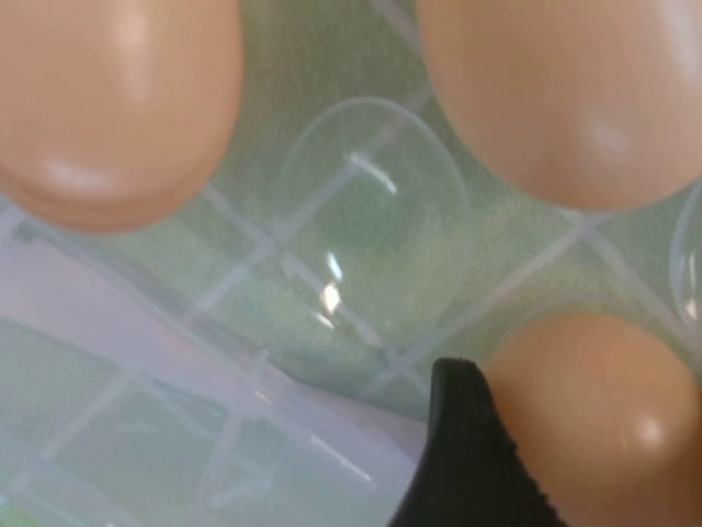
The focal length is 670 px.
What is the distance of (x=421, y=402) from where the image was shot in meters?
0.148

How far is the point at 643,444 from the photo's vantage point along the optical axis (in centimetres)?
10.4

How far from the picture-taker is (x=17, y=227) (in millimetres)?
152

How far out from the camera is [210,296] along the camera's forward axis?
14.4cm

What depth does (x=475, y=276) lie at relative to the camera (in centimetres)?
13.4

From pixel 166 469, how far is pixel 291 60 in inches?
4.81

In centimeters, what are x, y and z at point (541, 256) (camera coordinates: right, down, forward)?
(3.7, -0.3, 13.1)

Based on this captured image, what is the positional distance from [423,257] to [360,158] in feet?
0.077

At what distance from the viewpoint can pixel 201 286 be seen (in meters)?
0.143

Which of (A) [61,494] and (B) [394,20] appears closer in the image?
(B) [394,20]

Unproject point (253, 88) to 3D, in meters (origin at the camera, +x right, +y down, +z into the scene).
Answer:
(-0.018, -0.033, 0.121)

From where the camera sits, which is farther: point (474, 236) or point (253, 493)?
point (253, 493)

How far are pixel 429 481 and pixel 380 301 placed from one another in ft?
0.219

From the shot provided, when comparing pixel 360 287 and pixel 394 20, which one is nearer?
pixel 394 20

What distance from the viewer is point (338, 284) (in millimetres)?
138

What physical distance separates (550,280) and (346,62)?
58 mm

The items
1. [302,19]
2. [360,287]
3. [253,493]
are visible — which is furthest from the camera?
[253,493]

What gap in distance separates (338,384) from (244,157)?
0.180ft

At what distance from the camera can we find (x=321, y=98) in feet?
0.401

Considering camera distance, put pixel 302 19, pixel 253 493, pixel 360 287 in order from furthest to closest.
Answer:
1. pixel 253 493
2. pixel 360 287
3. pixel 302 19

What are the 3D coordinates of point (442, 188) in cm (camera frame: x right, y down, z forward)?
(1.7, -1.5, 12.7)

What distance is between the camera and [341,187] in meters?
0.129

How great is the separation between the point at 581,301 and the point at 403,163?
45 mm
